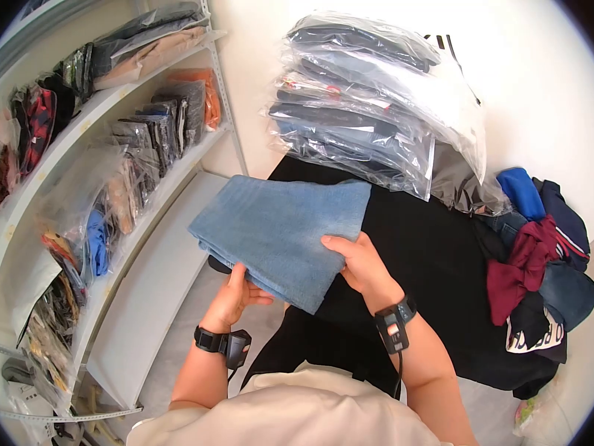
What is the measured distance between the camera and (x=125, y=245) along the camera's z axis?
59.4 centimetres

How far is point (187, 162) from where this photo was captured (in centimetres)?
79.0

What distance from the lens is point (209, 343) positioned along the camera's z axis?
310 millimetres

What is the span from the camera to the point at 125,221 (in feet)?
1.867

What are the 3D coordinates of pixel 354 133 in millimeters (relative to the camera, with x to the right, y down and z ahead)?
(122, -188, 445)

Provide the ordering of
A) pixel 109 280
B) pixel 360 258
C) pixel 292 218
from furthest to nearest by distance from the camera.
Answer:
pixel 109 280, pixel 292 218, pixel 360 258

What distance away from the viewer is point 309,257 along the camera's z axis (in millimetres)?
346

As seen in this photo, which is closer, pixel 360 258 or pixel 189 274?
pixel 360 258

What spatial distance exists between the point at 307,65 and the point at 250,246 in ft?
1.152

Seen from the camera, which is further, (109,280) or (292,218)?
(109,280)

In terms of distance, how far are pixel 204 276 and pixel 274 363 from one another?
0.732 meters

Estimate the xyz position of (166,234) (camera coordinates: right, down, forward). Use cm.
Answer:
(-66.2, 5.2, 103.0)

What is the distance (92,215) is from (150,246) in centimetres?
61.3

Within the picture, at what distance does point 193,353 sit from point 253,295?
155mm

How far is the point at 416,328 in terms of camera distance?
279 mm

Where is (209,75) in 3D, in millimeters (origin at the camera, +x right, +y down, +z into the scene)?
(-343, -588, 719)

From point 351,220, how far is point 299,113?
0.268m

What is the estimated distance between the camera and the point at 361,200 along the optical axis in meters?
0.347

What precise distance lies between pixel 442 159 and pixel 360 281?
1.676ft

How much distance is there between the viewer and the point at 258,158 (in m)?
1.171

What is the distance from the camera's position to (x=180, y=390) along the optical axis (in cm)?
26.9

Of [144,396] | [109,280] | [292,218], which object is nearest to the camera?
[292,218]

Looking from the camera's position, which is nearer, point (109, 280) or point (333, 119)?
point (333, 119)
